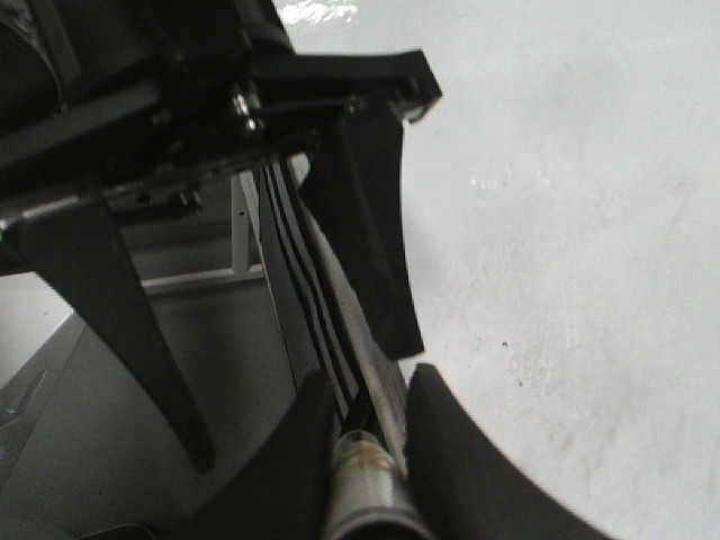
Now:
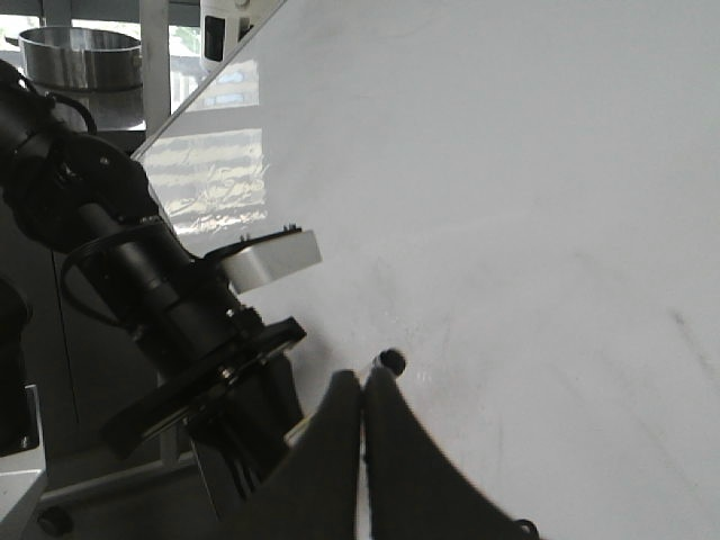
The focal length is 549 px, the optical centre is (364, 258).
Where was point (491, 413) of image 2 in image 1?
out of view
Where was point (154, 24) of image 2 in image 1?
out of view
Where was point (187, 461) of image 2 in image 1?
[256, 273]
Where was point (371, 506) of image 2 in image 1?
on the gripper
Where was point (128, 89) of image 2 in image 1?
out of view
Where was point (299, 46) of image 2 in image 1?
out of view
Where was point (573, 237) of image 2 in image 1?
out of view
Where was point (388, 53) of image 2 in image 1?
out of view
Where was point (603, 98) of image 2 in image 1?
out of view
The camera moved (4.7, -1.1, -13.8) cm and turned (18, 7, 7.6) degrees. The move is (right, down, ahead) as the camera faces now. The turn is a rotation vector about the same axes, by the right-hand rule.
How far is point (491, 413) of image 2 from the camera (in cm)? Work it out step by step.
Match in image 1: out of view, so can't triangulate
Depth ≈ 33.6 cm
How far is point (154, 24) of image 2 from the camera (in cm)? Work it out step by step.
Match in image 1: out of view, so can't triangulate
Depth ≈ 69.6 cm
